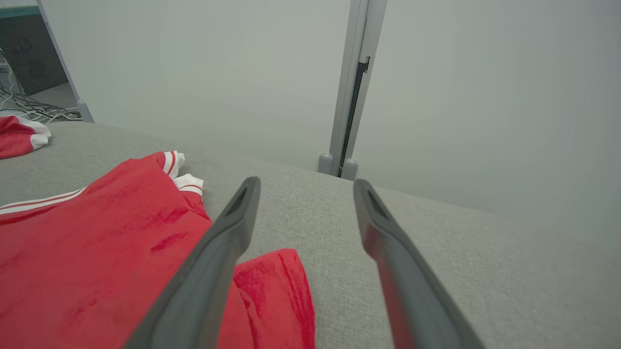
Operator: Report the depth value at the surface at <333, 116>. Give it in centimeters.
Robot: Roughly 59.9 centimeters
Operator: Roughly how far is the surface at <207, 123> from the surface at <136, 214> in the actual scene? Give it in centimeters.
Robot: Roughly 55.2 centimeters
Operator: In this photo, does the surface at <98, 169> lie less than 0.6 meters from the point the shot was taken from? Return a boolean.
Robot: True
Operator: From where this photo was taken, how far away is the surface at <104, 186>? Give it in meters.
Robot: Roughly 0.257 meters
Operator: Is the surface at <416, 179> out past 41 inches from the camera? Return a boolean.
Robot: False
